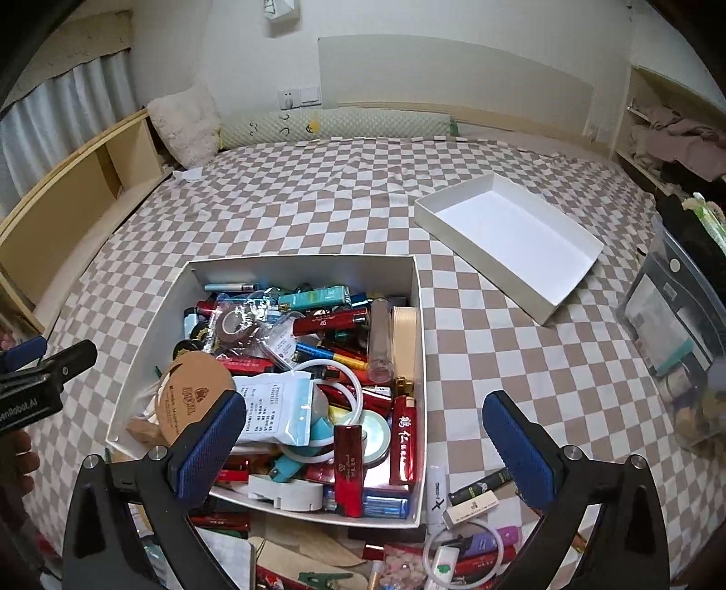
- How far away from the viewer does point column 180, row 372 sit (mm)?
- Maybe 237 mm.
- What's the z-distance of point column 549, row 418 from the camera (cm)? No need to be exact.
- Its depth is about 28 cm.
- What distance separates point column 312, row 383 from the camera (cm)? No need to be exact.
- 23 cm.
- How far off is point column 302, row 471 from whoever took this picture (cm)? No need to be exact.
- The depth is 22 cm.
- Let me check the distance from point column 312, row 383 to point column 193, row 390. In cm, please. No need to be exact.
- 12 cm
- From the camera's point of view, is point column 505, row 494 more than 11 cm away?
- yes
